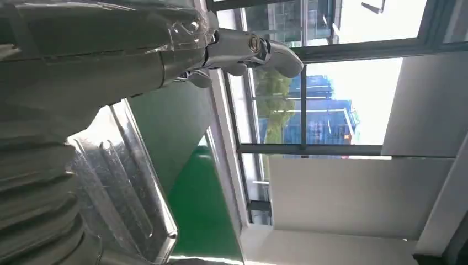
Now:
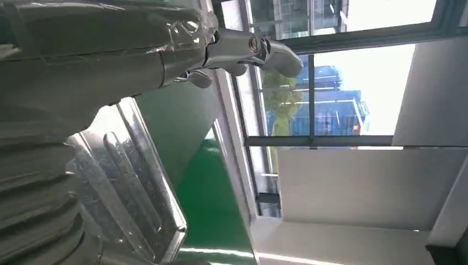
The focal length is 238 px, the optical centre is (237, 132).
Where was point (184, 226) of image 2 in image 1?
[175, 233]
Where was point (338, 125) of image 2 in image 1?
[329, 134]
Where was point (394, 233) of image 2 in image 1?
[383, 241]
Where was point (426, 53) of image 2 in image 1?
[413, 67]
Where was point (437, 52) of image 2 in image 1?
[424, 66]
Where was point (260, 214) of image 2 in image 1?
[251, 222]
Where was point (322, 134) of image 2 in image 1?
[314, 143]
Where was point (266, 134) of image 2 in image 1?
[258, 141]
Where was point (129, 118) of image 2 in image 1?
[125, 126]
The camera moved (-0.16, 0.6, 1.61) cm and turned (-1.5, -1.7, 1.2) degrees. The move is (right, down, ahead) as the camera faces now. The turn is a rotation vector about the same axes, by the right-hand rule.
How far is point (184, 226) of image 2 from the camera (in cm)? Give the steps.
Same point in image 1: (175, 233)
Lens distortion: small
Corrected for the turn = (175, 233) rotated by (1.5, 1.7, -1.2) degrees = (185, 226)
Shift in x = 185 - 184 = 1 px, too small to triangulate
Depth by eye ≈ 45.3 cm
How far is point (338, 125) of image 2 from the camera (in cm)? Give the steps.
Same point in image 1: (329, 134)
Lens distortion: small
Corrected for the turn = (329, 134) rotated by (1.5, 1.7, -1.2) degrees = (337, 126)
Shift in x = 337 - 338 = -1 px, too small to triangulate
Depth by eye ≈ 276.4 cm
